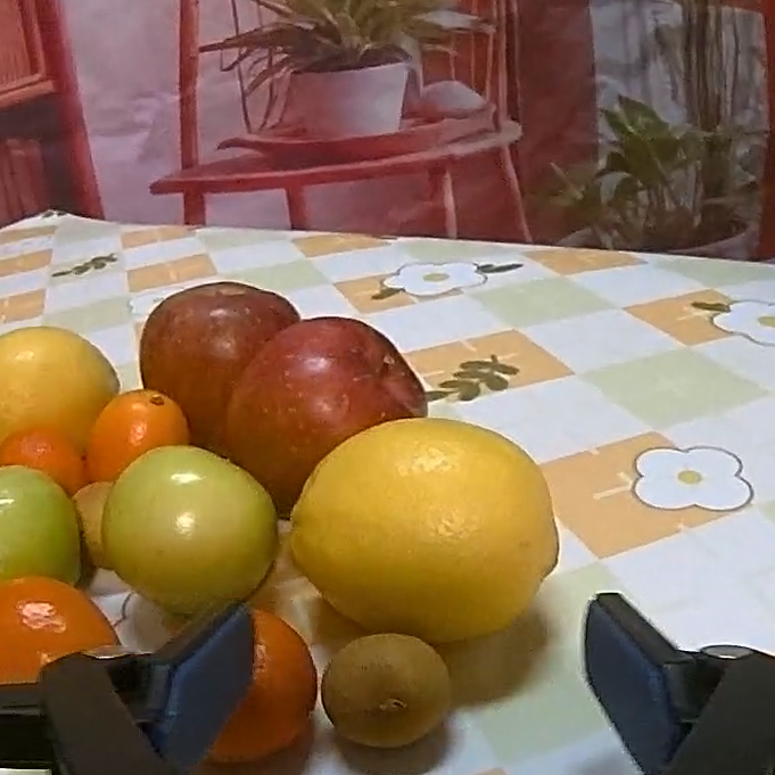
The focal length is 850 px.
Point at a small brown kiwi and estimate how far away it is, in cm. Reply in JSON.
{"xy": [385, 687], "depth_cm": 17.2}
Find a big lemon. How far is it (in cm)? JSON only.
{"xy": [422, 522], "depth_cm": 18.5}
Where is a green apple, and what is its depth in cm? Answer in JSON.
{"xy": [5, 522], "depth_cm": 21.0}
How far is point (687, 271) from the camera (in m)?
0.439
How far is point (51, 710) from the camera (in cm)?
7.9
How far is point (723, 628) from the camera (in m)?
0.203
